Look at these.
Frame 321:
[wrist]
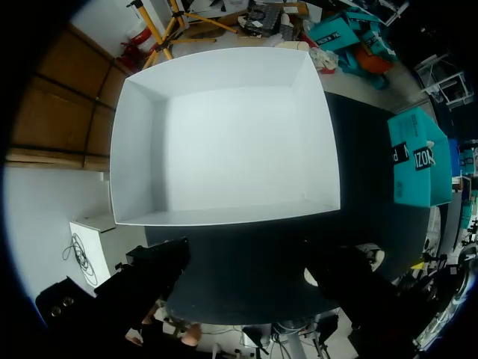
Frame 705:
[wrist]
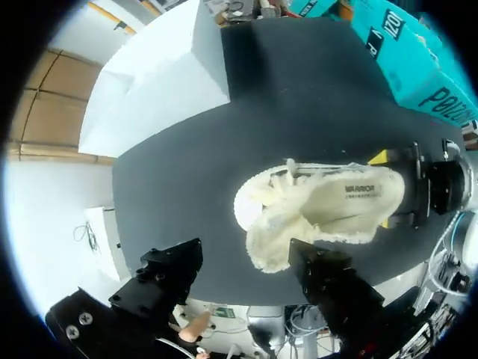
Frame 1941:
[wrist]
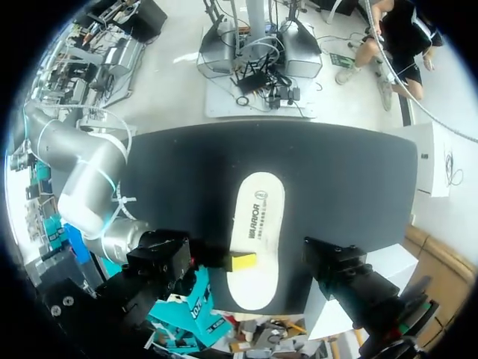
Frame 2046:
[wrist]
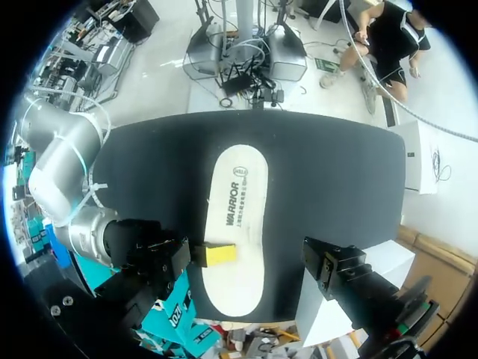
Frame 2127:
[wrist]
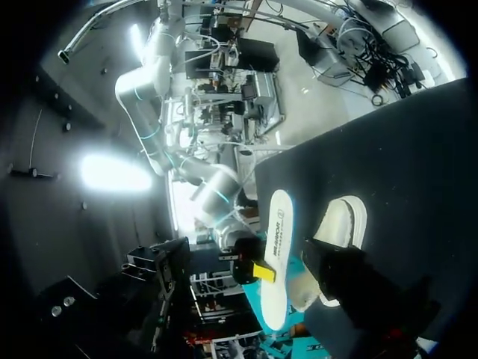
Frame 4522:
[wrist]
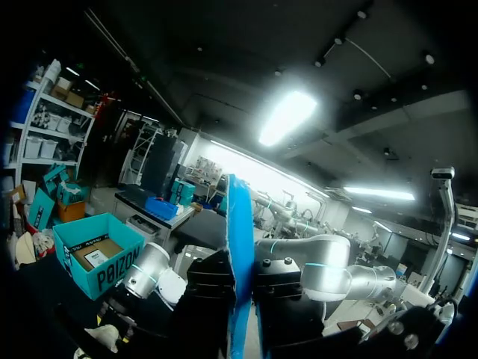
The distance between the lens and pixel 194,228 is 1.417 m.
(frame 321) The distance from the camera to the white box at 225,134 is 0.339 m.
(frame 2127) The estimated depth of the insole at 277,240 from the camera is 0.210 m.
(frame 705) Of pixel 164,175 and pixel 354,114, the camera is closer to pixel 354,114.
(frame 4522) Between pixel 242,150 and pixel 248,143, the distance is 0.307 m.
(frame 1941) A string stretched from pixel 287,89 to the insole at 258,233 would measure 0.992 m.
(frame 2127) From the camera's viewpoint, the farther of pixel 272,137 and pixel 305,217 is pixel 272,137.
